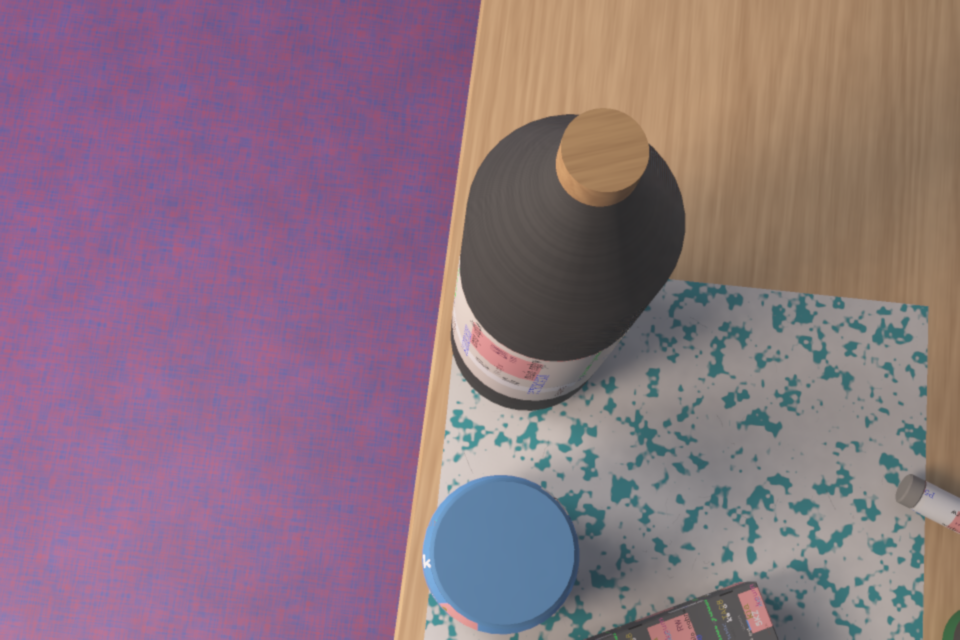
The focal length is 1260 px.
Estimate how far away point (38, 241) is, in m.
1.36
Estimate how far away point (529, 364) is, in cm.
58.2
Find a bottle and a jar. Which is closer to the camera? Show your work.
Bottle: pixel (560, 254), depth ≈ 46.3 cm
Jar: pixel (500, 554), depth ≈ 59.8 cm
Depths: 46.3 < 59.8
Closer to the camera: bottle
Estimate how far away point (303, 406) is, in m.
1.33
